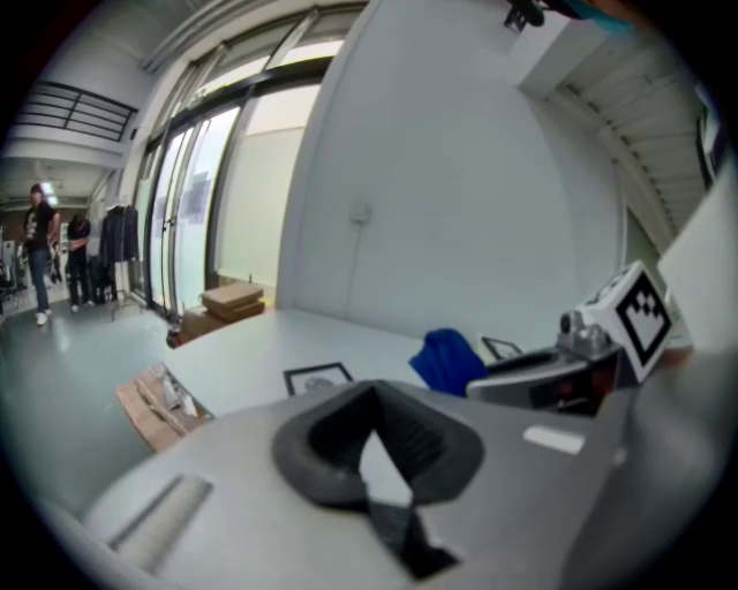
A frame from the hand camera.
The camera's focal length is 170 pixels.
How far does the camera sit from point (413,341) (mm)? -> Point (413,341) sits about 677mm away.
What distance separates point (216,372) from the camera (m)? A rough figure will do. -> Point (216,372) sits about 0.30m away.
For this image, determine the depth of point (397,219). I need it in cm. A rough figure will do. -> Estimated at 72cm.
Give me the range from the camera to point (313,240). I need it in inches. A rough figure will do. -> The camera is 31in from point (313,240).
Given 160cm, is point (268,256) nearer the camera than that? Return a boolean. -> true
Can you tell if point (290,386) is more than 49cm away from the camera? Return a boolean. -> false
